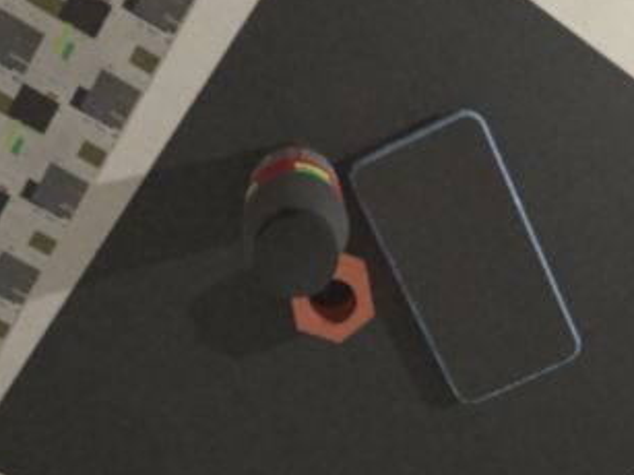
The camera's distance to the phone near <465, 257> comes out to 35.3 cm.
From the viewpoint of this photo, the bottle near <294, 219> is 23.8 cm away.
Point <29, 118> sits 94.8 cm from the camera.
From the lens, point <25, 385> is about 37.5 cm away.
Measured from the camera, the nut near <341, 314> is 35.7 cm away.
